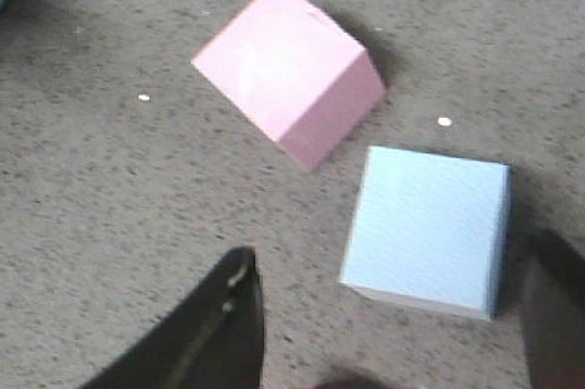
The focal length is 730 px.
(1) Relative to the hand, does the blue block at x=427, y=237 fall on the left or right? Use a full sentence.
Solution: For alignment with the blue block at x=427, y=237, the direction of travel is right.
(2) Camera-to-blue block at x=427, y=237 range? Use a full sentence.
Solution: From the viewpoint of this photo, the blue block at x=427, y=237 is 11.7 inches away.
